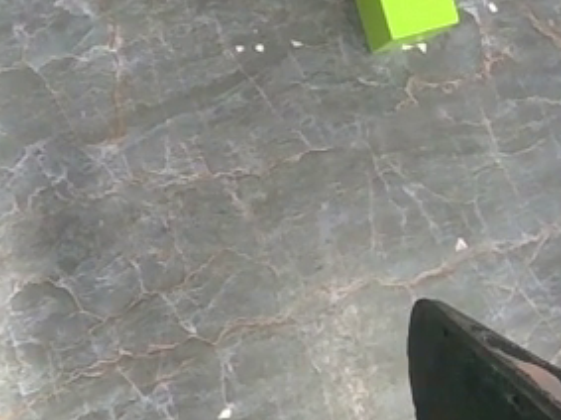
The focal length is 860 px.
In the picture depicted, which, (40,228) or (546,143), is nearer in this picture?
(40,228)

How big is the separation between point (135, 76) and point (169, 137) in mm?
25

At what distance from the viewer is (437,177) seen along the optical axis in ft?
1.072

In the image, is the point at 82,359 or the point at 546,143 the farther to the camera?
the point at 546,143

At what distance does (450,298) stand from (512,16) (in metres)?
0.108

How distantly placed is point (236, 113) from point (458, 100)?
8.4 centimetres

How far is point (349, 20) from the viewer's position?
0.321m

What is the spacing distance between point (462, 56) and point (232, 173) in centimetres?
9.7

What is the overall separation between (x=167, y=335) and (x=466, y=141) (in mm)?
132

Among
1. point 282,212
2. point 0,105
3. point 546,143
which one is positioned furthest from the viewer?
point 546,143

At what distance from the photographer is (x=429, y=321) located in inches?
5.61

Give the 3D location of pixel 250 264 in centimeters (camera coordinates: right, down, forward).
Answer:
(-1.2, 2.0, 31.1)

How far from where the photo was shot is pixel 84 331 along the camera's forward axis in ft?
0.977

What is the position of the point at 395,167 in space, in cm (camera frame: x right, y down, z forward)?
(4.1, -1.6, 32.3)

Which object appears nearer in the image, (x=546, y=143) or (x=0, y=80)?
(x=0, y=80)

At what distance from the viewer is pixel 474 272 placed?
32.9 centimetres

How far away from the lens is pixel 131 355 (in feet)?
0.988

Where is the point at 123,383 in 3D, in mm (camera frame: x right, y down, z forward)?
(-56, 62, 301)

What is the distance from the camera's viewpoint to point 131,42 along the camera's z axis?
11.94 inches

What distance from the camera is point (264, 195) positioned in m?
0.313

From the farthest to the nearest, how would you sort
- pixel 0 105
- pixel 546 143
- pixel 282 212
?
pixel 546 143
pixel 282 212
pixel 0 105

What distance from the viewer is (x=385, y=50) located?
1.041 ft

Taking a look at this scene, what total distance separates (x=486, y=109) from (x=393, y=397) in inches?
4.41
